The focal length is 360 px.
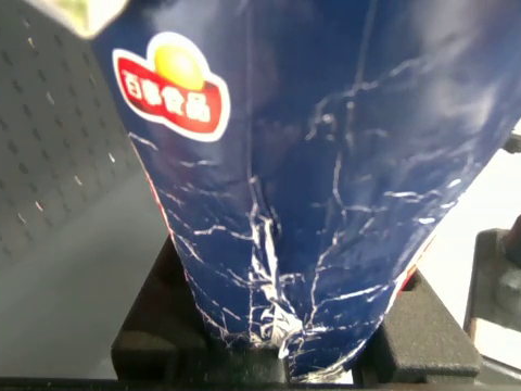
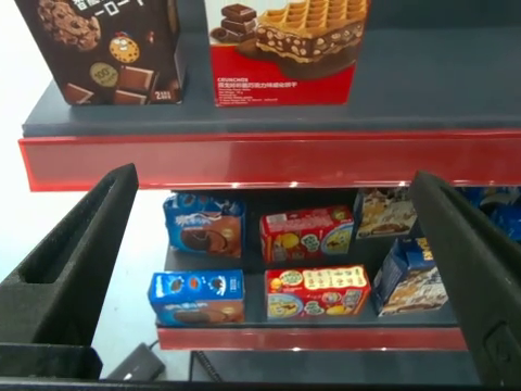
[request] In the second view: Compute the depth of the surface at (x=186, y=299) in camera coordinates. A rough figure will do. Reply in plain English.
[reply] Roughly 494mm.
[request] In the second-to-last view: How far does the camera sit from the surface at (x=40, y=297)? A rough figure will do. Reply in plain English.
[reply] 325mm.
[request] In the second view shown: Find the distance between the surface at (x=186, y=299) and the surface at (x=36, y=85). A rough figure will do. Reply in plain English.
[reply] Straight line: 1906mm.
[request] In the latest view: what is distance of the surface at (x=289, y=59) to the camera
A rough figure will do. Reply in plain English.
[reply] Roughly 226mm.
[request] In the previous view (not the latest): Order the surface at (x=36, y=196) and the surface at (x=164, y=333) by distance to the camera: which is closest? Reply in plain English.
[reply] The surface at (x=164, y=333) is nearer the lens.
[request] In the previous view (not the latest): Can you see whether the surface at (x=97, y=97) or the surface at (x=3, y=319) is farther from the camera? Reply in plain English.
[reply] The surface at (x=97, y=97) lies farther out.
